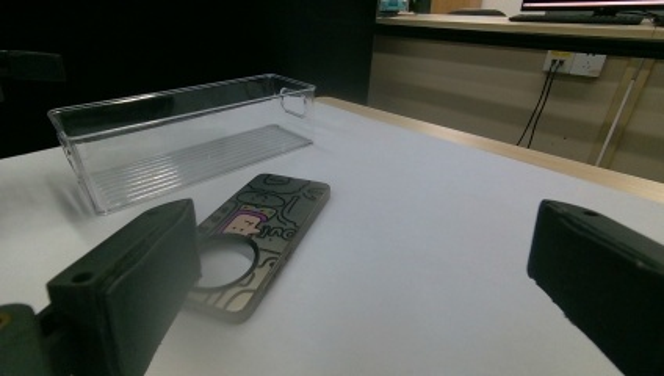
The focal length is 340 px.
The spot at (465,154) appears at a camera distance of 413 millimetres.
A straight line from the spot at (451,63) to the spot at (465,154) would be 1236 millimetres long.
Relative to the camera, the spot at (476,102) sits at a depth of 1477 millimetres.
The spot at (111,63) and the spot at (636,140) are 1637 millimetres apart.
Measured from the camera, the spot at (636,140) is 1207 millimetres away.
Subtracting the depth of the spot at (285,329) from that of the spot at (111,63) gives 528 millimetres.
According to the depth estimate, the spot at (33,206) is 313 millimetres from the camera.
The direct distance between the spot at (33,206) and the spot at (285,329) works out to 283 millimetres.
